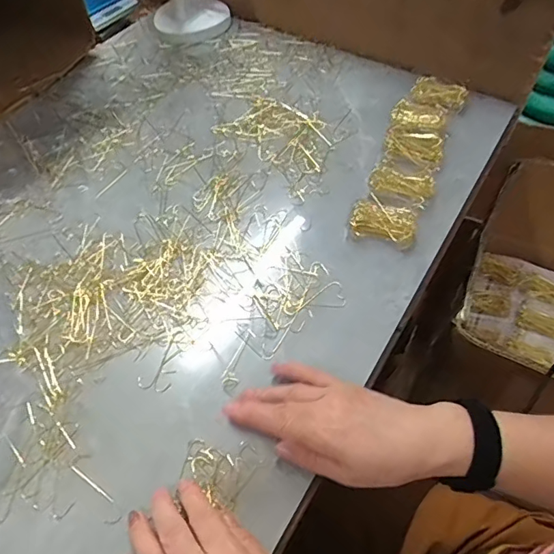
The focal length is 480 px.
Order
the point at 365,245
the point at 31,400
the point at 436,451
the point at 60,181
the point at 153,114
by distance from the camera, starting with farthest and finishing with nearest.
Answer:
the point at 153,114
the point at 60,181
the point at 365,245
the point at 31,400
the point at 436,451

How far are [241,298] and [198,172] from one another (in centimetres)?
20.2

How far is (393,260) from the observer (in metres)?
0.505

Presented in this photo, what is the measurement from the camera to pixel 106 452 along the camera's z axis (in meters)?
0.388

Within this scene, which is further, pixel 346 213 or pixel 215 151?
pixel 215 151

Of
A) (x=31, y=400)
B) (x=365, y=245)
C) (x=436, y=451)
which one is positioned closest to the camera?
(x=436, y=451)

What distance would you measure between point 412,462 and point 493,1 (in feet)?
2.000

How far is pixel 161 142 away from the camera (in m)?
0.639

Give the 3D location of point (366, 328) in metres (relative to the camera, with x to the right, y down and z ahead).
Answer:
(0.086, 0.050, 0.456)

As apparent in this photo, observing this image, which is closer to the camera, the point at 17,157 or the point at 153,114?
the point at 17,157

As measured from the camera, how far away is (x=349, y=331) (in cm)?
45.3

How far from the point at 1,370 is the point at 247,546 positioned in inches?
10.55

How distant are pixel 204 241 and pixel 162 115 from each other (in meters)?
0.248

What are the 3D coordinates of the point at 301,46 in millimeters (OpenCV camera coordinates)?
(40, -367, 793)

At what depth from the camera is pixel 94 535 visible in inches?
13.87

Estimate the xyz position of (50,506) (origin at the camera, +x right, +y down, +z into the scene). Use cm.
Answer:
(-17.2, 17.5, 36.4)

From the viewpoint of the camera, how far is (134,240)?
0.529 m

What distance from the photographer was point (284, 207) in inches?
21.81

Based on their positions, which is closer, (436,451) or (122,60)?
(436,451)

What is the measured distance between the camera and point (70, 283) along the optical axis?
49.2cm

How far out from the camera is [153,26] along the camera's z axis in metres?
0.844

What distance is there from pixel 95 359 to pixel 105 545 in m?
0.158

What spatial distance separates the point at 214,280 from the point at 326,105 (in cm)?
35.0
